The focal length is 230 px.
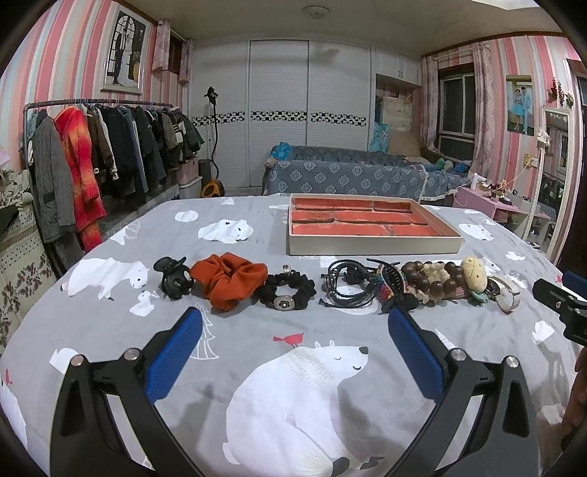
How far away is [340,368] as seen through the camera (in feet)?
0.568

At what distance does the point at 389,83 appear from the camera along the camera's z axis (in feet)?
9.729

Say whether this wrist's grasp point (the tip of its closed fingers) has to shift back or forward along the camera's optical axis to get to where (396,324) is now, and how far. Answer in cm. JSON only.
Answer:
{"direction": "back", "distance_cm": 3.3}

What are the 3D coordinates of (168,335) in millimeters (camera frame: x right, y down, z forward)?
(-52, 39, 77)

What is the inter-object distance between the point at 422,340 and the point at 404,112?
4.221 m

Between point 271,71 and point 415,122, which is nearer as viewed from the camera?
point 271,71

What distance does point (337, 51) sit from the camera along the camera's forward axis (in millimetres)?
2576

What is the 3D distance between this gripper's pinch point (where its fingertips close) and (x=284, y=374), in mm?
88

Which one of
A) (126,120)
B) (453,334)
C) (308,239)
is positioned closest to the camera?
(453,334)

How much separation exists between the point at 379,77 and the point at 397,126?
906mm

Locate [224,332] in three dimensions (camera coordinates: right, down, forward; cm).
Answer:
(-7.0, 9.3, 20.9)

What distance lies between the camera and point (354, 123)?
3.175m

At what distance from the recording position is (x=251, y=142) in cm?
328.1

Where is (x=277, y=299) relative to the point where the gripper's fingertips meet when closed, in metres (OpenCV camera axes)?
(-0.017, 0.029, 0.111)

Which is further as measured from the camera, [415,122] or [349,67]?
[415,122]

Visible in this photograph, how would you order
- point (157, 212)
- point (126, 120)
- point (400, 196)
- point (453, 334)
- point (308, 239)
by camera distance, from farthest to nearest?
point (400, 196) > point (126, 120) > point (157, 212) > point (308, 239) > point (453, 334)

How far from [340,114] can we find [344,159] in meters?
0.844

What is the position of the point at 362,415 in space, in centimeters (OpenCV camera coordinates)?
(5.3, 13.5, 13.0)

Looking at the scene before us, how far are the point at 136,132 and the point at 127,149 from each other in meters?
0.178

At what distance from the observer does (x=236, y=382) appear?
6.25 inches

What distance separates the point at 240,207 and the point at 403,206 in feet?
1.404

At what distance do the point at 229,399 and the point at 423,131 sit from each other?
4049 millimetres

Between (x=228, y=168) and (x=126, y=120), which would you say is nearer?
(x=126, y=120)

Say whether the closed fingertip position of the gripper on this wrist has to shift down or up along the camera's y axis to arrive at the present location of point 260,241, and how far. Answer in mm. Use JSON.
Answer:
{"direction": "up", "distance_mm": 33}

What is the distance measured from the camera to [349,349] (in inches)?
7.59

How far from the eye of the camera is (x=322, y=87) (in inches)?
113.98

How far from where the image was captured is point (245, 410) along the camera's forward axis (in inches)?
5.33
